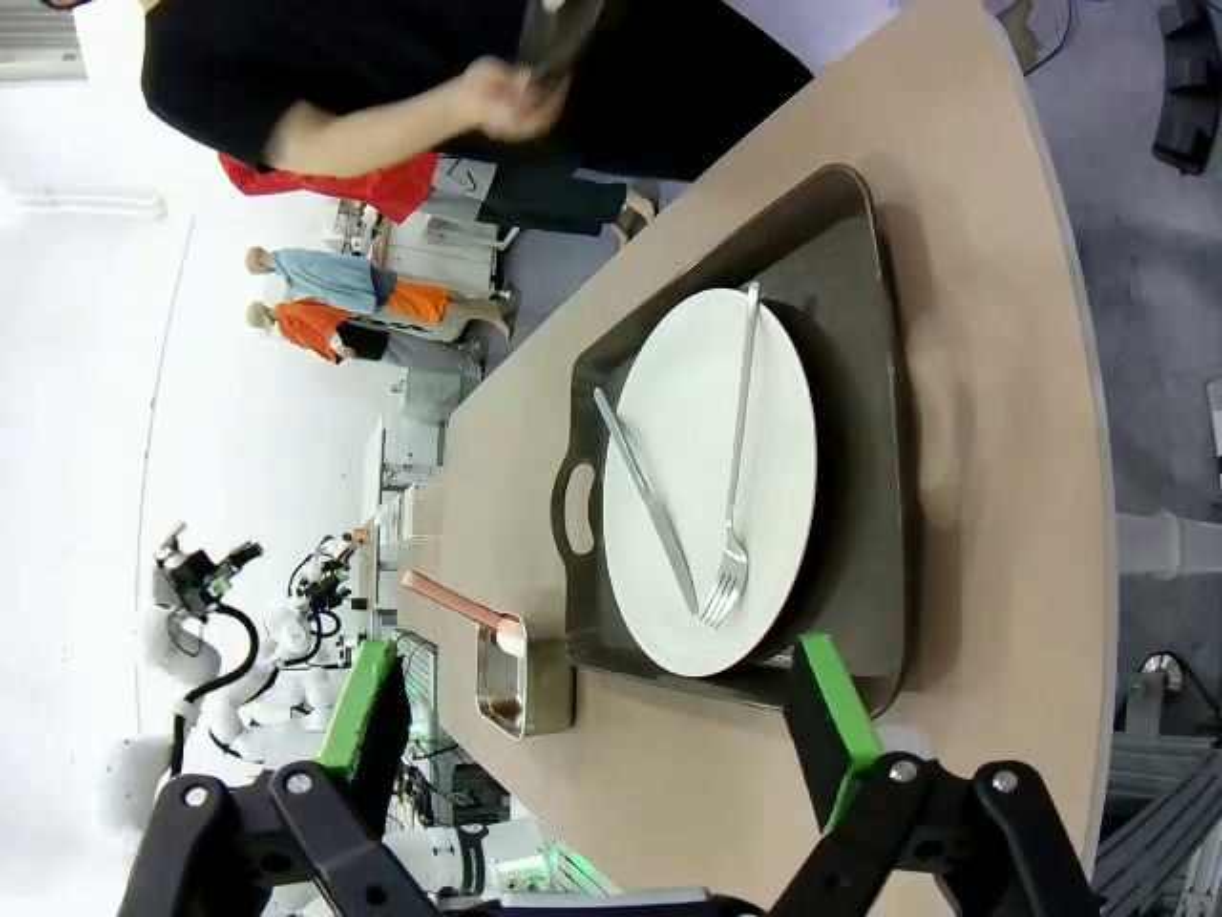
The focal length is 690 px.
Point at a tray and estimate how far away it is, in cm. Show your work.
Position in the image: (812, 249)
Endpoints: (734, 234), (734, 700)
Size in the image = 700 - 234 = 466 px
Physical size ≈ 29.6 cm
Depth = focal length × physical size / size in the image = 690 × 29.6 / 466 = 43.8 cm
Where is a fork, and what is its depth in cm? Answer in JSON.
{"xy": [722, 600], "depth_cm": 43.1}
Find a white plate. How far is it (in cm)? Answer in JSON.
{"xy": [676, 405], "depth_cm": 50.8}
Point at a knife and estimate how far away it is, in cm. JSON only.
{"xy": [659, 516], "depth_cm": 51.0}
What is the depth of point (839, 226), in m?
0.38
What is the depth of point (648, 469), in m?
0.54
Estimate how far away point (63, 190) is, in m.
3.00
